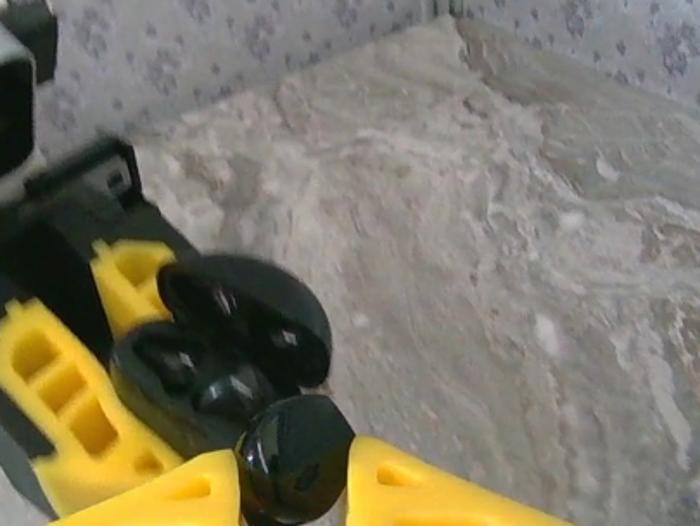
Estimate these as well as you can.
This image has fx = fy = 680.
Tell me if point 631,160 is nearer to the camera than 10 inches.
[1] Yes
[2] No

[2] No

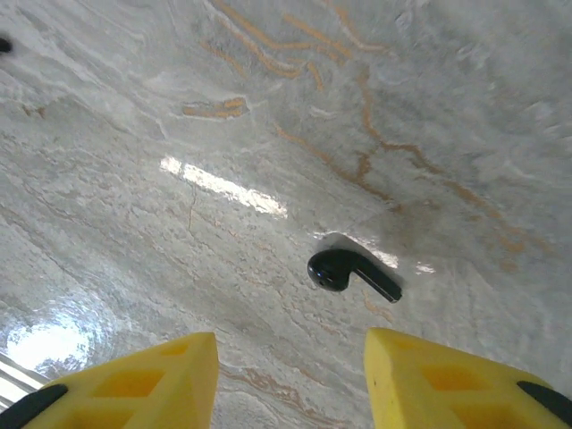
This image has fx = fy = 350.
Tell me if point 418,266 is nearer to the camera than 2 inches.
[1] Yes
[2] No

[2] No

